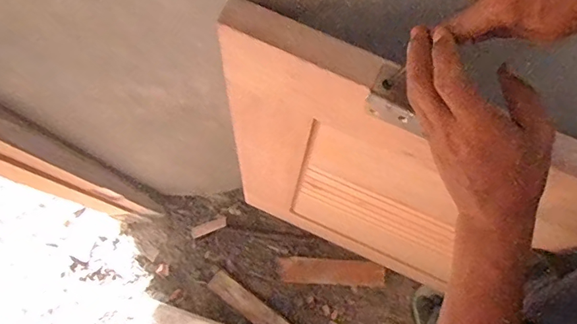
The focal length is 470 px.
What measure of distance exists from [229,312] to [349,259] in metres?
0.35

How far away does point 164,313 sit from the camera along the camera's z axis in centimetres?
107.6

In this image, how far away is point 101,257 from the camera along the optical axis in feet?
4.12

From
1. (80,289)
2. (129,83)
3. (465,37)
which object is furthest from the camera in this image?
(80,289)

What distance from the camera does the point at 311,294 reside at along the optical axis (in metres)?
1.25

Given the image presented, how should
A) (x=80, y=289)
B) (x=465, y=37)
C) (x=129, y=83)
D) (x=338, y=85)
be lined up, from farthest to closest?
(x=80, y=289), (x=129, y=83), (x=338, y=85), (x=465, y=37)

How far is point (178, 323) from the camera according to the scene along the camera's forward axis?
107.1 centimetres

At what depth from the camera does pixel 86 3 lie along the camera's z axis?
443 millimetres

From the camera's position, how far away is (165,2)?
44.8 centimetres

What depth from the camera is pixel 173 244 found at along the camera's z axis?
1253 mm

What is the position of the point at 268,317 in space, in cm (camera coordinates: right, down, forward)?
(-5.1, 39.5, 120.0)

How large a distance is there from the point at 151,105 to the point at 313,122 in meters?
0.25

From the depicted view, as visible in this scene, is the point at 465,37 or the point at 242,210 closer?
the point at 465,37

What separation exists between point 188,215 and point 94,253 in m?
0.27

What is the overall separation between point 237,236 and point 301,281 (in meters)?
0.21

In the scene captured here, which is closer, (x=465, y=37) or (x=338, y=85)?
(x=465, y=37)

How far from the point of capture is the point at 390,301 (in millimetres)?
1203

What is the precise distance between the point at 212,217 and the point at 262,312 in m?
0.28

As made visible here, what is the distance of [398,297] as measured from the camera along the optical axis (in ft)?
3.94

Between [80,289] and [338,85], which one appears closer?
[338,85]

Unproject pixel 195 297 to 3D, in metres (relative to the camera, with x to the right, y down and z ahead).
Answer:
(-0.247, 0.364, 1.261)

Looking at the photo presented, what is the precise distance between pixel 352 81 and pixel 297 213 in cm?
66.2

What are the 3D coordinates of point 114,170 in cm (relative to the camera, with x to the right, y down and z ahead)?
(-35.7, 1.8, 96.6)
